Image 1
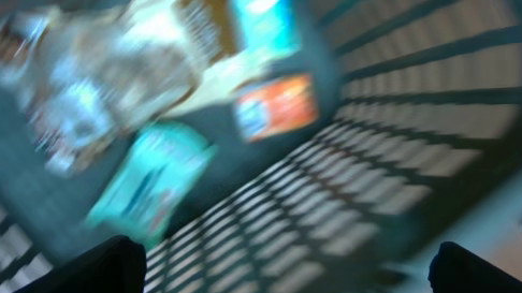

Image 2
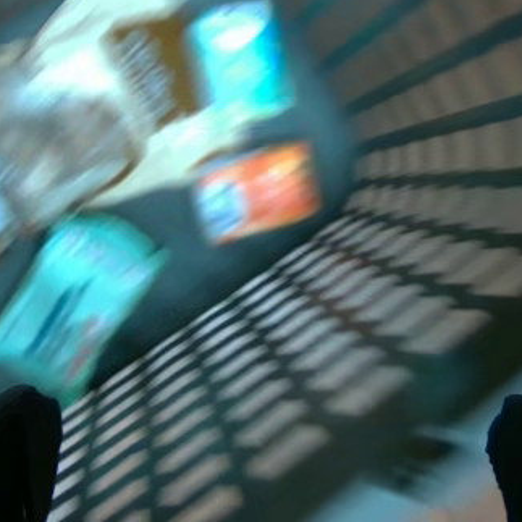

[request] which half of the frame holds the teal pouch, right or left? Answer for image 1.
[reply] Left
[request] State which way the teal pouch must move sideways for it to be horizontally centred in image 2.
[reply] Right
